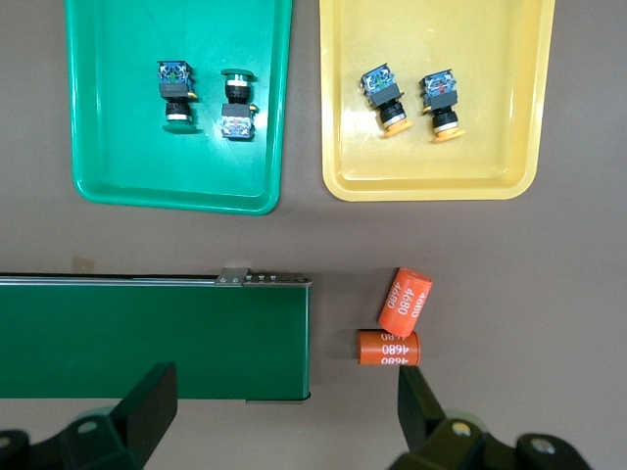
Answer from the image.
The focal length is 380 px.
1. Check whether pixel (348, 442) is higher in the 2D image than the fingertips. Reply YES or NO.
NO
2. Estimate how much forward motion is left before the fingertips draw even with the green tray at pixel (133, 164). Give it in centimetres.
Approx. 33cm
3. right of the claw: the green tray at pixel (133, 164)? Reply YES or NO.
NO
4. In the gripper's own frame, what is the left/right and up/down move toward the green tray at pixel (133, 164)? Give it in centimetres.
22cm to the left, 11cm up
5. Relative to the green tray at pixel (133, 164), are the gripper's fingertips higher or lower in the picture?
Lower
